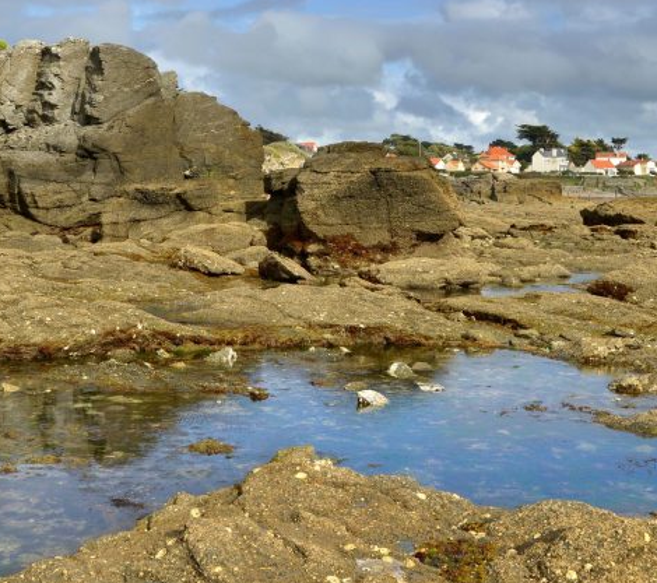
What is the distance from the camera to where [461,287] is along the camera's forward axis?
36.8m

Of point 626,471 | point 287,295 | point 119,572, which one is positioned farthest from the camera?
point 287,295

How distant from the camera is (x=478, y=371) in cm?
2304

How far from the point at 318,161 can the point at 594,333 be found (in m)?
18.0

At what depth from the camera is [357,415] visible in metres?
18.6

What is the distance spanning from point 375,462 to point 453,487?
1.66 m

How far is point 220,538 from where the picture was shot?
10.2m

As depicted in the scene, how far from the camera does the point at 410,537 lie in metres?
11.3

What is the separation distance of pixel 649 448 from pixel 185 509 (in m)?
8.58

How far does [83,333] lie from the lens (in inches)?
910

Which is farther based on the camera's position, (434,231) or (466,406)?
(434,231)

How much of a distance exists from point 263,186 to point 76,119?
9.83m

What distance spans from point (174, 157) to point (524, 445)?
3474 centimetres

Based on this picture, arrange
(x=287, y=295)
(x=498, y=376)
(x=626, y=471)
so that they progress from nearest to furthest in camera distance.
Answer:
1. (x=626, y=471)
2. (x=498, y=376)
3. (x=287, y=295)

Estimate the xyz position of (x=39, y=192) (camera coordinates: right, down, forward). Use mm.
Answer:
(-13290, -4578, 45093)

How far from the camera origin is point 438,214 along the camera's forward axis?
134ft

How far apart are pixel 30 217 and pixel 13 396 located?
2823cm

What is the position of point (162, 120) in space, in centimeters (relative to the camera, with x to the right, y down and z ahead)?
(-819, -843, 4813)

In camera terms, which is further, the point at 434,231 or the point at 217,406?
the point at 434,231

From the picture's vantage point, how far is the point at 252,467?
1512cm

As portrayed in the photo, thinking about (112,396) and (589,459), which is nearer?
(589,459)

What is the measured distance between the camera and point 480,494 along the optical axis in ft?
46.4

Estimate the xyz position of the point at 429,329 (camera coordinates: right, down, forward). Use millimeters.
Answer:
(2746, 1015, 26617)
